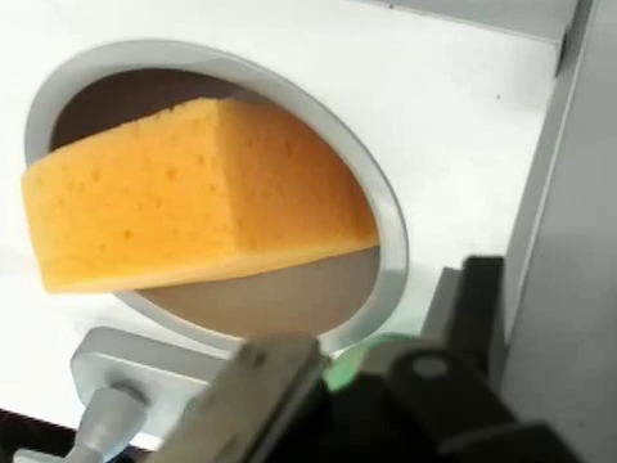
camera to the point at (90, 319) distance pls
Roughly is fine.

470 millimetres

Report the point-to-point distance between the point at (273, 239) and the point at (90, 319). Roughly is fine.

155 millimetres

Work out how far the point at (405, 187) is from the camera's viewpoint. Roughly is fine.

347 millimetres

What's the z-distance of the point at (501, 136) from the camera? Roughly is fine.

316 millimetres

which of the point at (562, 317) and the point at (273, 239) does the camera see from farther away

The point at (273, 239)

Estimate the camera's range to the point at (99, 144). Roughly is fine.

354 millimetres

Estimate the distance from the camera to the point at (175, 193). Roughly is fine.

338 millimetres

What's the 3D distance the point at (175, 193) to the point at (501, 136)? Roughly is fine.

114 millimetres

